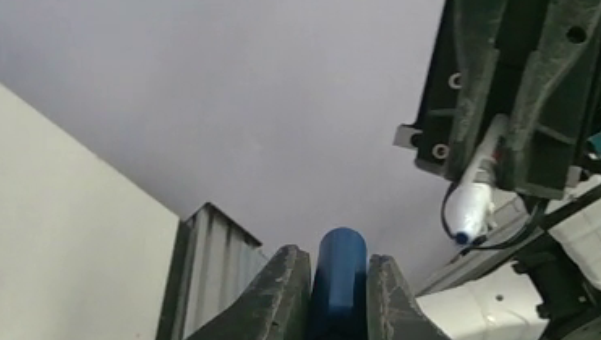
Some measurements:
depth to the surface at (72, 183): 704 mm.
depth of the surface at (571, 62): 245 mm.
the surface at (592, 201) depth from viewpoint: 418 mm.
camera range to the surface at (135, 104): 789 mm.
